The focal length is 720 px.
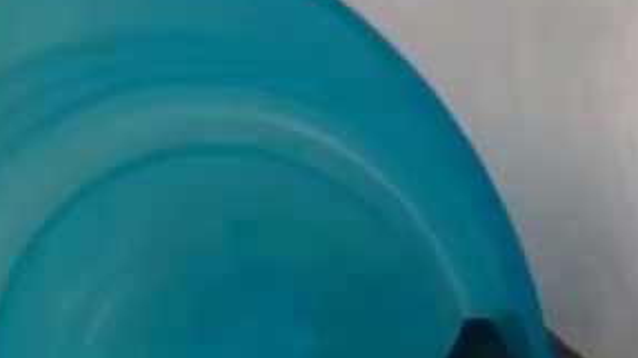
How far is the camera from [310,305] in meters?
0.128

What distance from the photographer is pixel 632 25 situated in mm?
126

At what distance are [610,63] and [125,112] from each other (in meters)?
0.086

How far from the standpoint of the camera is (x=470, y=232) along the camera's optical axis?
11.5 cm

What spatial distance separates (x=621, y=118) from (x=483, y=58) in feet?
0.094

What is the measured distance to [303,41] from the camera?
0.402ft

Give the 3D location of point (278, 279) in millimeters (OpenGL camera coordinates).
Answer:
(-7, -18, -130)

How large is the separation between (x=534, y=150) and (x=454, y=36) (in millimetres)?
27

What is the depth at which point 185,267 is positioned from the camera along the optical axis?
0.442ft

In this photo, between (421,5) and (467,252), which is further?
(421,5)

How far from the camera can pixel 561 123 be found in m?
0.129

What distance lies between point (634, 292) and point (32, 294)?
0.361ft

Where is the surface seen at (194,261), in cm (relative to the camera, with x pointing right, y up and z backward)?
(-2.2, -1.5, -13.4)

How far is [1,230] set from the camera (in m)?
0.141

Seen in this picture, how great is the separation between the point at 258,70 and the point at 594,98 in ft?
0.197

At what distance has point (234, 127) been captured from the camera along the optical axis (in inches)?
5.11

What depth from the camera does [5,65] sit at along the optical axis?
0.132 m

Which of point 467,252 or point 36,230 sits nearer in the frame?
point 467,252

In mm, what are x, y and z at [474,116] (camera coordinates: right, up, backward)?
(30, 12, -136)
